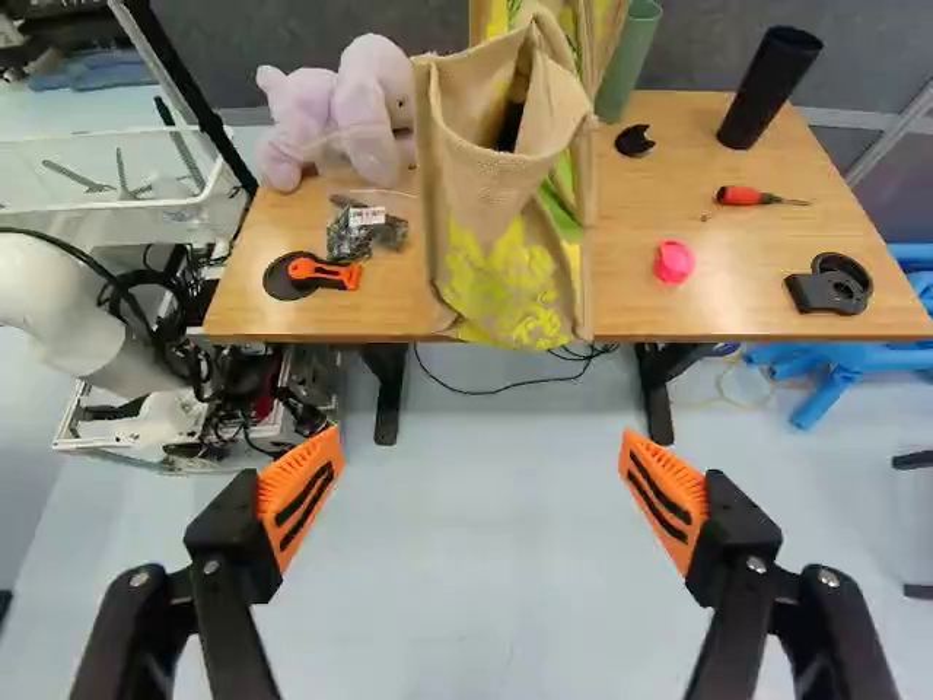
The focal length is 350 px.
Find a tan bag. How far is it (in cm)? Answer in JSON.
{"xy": [506, 215], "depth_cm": 22.0}
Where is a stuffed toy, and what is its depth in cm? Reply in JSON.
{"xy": [357, 108], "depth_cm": 48.7}
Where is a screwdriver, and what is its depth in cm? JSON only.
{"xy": [731, 196], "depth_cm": 56.0}
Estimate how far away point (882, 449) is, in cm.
106.3
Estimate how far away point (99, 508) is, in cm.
98.8
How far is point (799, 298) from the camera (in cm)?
48.3
